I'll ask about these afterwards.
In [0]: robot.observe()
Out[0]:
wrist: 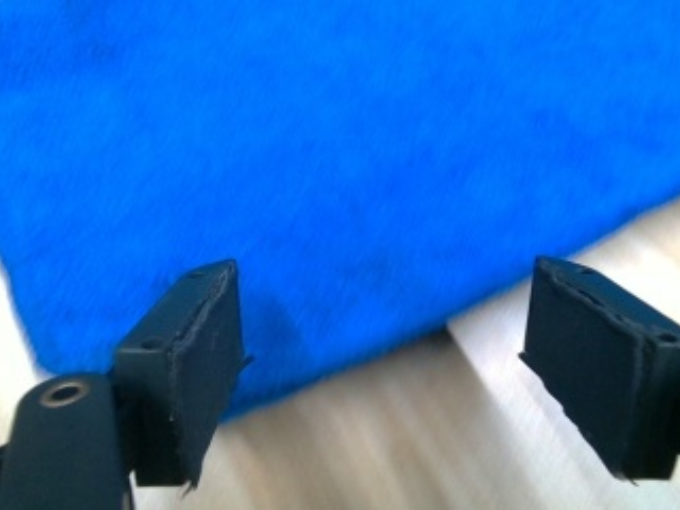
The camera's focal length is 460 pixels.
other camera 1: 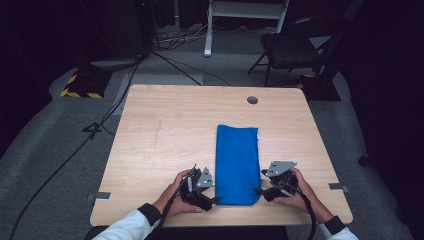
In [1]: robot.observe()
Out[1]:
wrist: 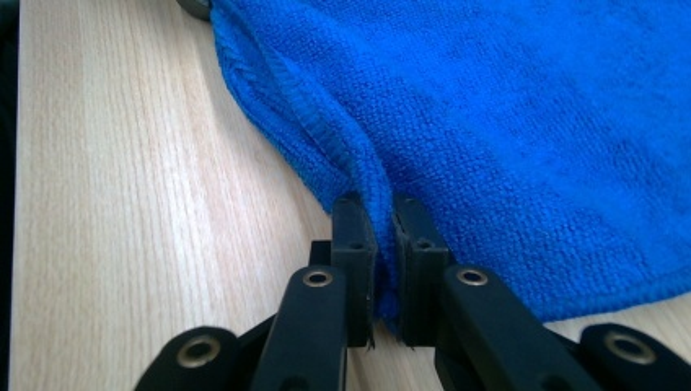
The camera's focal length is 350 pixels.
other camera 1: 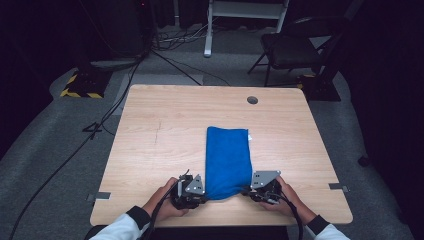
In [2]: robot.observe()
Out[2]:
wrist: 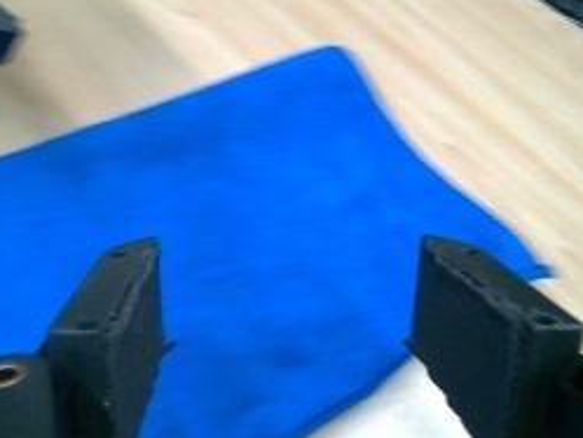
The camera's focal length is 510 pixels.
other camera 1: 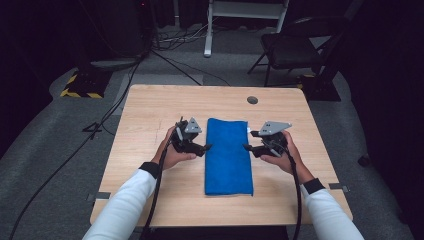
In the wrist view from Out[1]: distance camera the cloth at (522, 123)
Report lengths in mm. 119 mm
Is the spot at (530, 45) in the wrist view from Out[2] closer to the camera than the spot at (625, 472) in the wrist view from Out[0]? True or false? false
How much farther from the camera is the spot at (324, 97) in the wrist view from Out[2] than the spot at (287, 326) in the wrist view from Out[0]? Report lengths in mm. 155 mm
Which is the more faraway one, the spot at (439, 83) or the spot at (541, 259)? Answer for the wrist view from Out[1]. the spot at (439, 83)
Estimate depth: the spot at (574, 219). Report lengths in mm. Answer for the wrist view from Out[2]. 267 mm
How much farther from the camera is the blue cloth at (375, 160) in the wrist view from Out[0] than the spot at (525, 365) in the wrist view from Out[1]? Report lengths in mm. 90 mm
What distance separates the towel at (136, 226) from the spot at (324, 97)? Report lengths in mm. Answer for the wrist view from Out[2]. 124 mm
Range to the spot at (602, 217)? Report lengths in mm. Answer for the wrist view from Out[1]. 98 mm
